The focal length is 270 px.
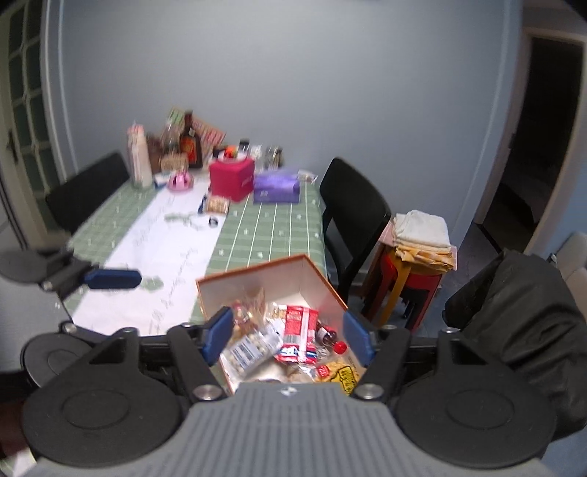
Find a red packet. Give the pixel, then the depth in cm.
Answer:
(299, 330), 46.9 cm

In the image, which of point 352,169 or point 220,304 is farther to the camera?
point 352,169

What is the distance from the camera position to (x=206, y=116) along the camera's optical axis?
3.286 ft

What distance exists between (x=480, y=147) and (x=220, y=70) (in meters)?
1.188

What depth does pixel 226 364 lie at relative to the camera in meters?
0.443

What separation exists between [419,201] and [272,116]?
0.775 meters

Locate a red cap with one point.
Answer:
(340,348)

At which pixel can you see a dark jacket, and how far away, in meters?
(514, 312), 0.427 meters

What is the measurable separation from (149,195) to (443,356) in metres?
1.045

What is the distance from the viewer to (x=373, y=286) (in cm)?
121.0

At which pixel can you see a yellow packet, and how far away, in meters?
[343,374], 0.395 meters

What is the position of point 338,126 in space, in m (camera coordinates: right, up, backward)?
(0.199, 0.482, -1.016)

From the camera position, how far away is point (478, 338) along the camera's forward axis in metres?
0.469

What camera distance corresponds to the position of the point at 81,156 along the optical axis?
108.0 centimetres

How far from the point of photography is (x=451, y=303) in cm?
75.7

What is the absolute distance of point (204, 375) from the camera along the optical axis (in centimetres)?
6.4

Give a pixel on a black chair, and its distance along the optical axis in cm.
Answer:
(352, 206), 80.5 cm

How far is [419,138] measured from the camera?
3.346 ft

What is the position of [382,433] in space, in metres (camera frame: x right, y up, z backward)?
(0.018, -0.037, -0.043)

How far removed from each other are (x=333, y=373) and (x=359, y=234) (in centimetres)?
43.7

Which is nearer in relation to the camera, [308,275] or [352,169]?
[308,275]
